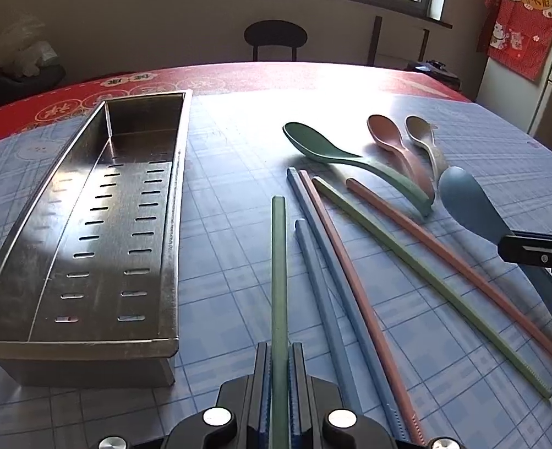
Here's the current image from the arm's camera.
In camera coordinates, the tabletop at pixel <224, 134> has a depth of 329 millimetres.
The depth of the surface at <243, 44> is 1236 millimetres.
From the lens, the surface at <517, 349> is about 154 millimetres away.
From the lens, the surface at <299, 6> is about 1218 millimetres away.
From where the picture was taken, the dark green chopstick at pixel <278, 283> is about 141 millimetres away.
